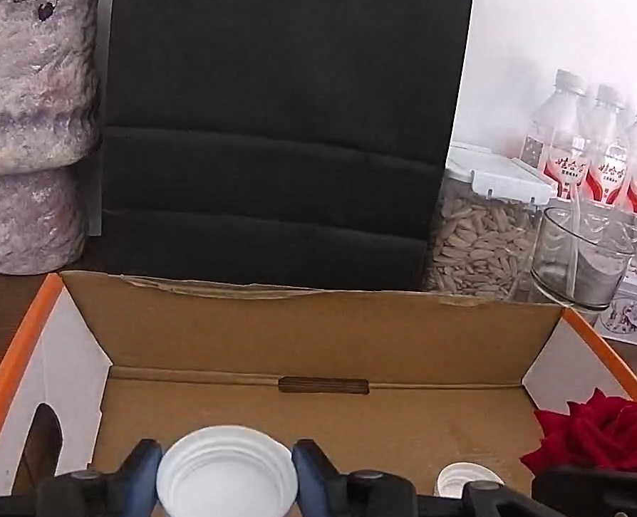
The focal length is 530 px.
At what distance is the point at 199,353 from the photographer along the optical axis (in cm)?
30.3

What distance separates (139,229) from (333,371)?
7.18 inches

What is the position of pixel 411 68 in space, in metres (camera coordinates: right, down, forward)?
(0.069, -0.136, 0.361)

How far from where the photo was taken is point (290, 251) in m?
0.413

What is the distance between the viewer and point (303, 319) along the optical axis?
0.304 m

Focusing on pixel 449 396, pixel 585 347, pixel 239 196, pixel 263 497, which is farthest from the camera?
pixel 239 196

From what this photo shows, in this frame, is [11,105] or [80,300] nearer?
[80,300]

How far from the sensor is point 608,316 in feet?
1.508

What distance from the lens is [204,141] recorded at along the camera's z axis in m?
0.371

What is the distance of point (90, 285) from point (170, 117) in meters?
0.147

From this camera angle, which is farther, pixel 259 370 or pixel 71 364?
pixel 259 370

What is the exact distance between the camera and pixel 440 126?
379 millimetres

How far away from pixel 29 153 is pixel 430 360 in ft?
1.026

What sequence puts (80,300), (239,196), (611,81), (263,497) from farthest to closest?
1. (611,81)
2. (239,196)
3. (80,300)
4. (263,497)

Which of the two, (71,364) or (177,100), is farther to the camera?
(177,100)

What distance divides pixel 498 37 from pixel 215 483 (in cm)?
48.7

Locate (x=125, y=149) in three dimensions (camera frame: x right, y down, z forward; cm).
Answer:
(-13.6, -8.2, 36.2)

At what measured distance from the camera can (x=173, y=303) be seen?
285 mm

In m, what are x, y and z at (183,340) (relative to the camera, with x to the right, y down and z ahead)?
(-0.078, 0.047, 0.297)

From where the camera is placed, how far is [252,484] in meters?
0.126

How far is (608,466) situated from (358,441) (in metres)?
0.170

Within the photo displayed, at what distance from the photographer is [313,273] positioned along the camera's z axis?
423mm

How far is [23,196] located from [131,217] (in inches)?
3.56
